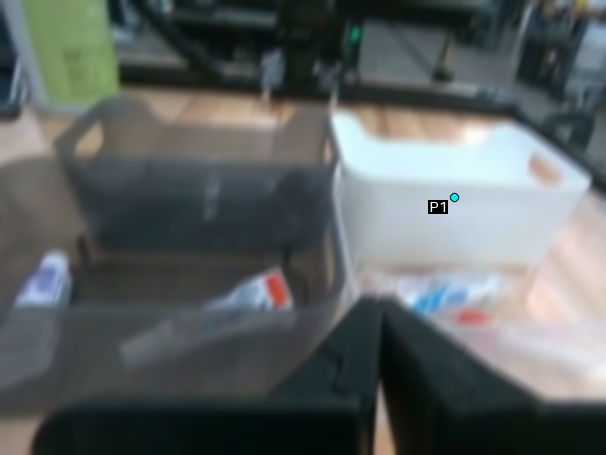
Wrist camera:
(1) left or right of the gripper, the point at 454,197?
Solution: Right.
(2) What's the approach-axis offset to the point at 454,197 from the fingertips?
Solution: Roughly 19.9 centimetres.
